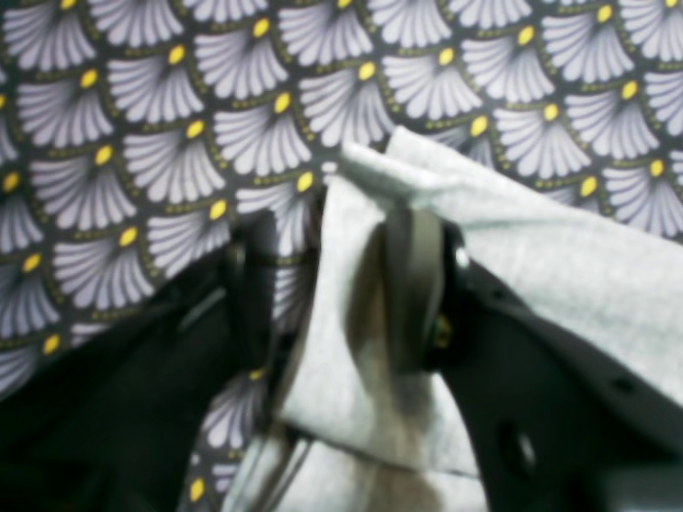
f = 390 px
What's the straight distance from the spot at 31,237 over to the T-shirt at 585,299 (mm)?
It comes to 169 millimeters.
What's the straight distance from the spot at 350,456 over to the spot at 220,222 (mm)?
It comes to 83 millimeters.
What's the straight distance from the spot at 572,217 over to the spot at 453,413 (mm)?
It comes to 69 millimeters.
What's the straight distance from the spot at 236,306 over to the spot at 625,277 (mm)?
It comes to 111 millimeters.
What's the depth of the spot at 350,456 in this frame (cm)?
11.8 centimeters or so.
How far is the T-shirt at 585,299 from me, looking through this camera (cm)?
About 11.2 centimeters from the camera.
